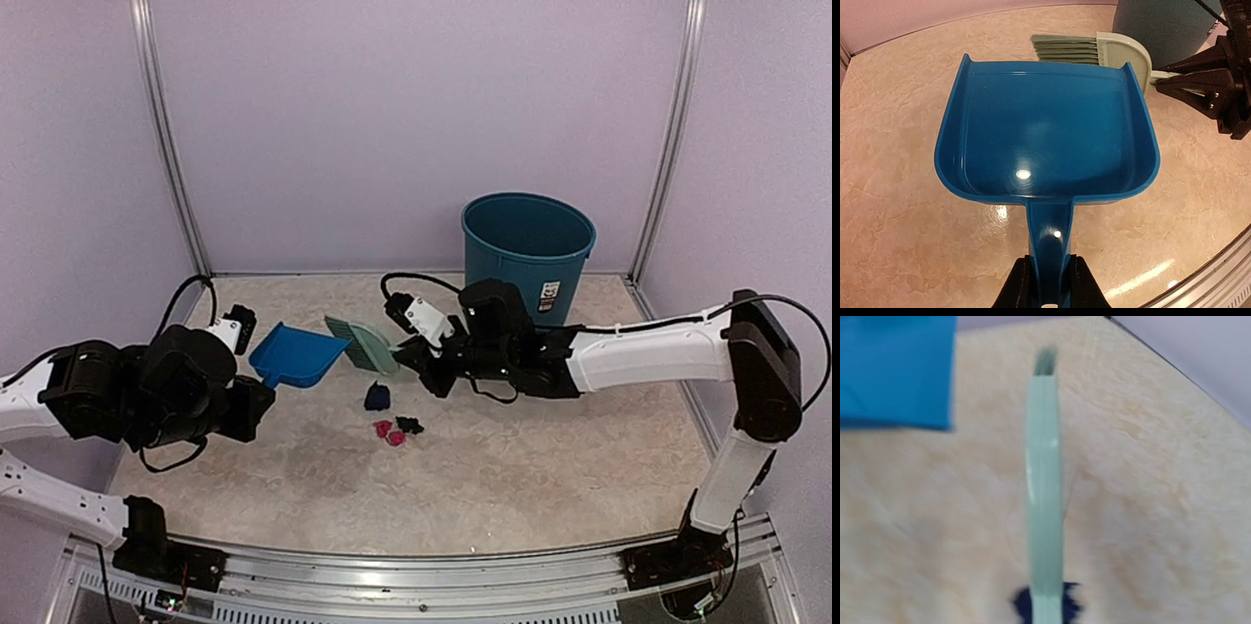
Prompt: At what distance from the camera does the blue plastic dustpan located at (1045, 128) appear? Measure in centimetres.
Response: 13.6

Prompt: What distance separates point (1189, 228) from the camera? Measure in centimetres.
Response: 31.6

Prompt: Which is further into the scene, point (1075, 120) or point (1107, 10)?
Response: point (1107, 10)

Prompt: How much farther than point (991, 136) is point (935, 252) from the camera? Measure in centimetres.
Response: 14.1

